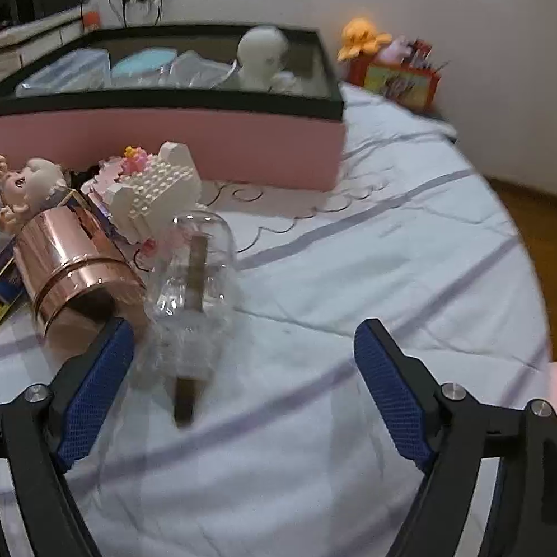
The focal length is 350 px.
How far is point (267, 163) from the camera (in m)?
0.192
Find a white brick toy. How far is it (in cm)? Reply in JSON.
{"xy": [144, 200], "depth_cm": 12.7}
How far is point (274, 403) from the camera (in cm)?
10.8
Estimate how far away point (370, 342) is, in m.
0.098
